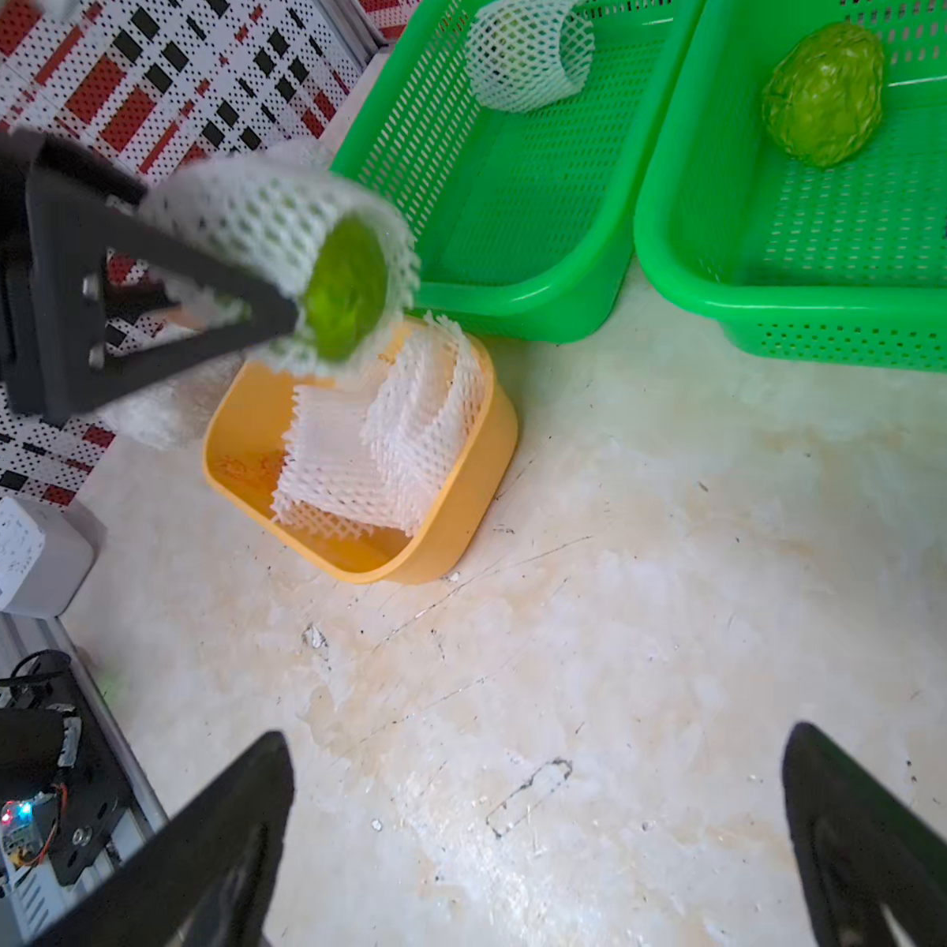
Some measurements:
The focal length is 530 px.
<question>Mirror this picture across its horizontal midline: is the green custard apple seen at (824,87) now right or left of centre?
Options: right | left</question>
<answer>right</answer>
<question>Relative to the green custard apple, is a leftward gripper move in the camera view a move away from or toward it?
Options: away from | toward</question>
<answer>away from</answer>
